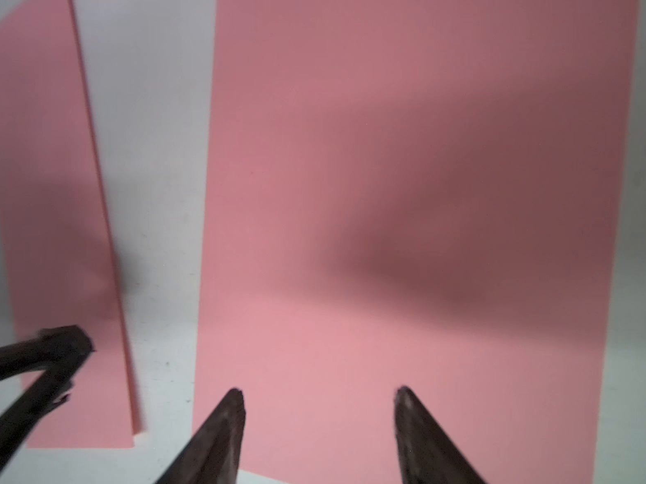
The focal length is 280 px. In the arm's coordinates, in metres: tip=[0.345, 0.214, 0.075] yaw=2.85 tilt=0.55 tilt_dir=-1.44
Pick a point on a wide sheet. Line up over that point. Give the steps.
Wide sheet: at (412, 192)
Where the gripper would land: (343, 347)
Offset right in the picture ≈ 0.035 m
Offset up in the picture ≈ 0.077 m
Picture right, in the arm's axes = (cos(yaw), sin(yaw)) = (cos(2.85), sin(2.85)) = (-0.958, 0.287)
Picture up, in the arm's axes = (-sin(yaw), cos(yaw)) = (-0.287, -0.958)
Move = offset right × picture right + offset up × picture up = 0.035 × (-0.958, 0.287) + 0.077 × (-0.287, -0.958) = (-0.056, -0.064) m
New position = tip + move = (0.345, 0.214) + (-0.056, -0.064) = (0.289, 0.150) m
Length of the move = √((-0.056)² + (-0.064)²) = 0.085 m
Lined up before the move (within 0.02 m)? 0.085 ≥ 0.02, so no
